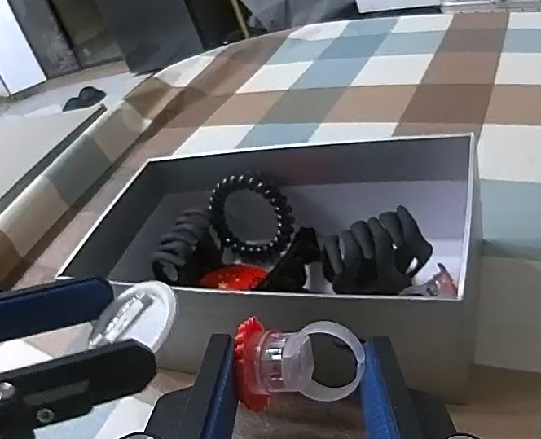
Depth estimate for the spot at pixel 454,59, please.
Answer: around 40.8 centimeters
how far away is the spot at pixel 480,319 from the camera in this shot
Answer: around 20.6 centimeters
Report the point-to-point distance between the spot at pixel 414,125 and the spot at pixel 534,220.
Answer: around 13.1 centimeters
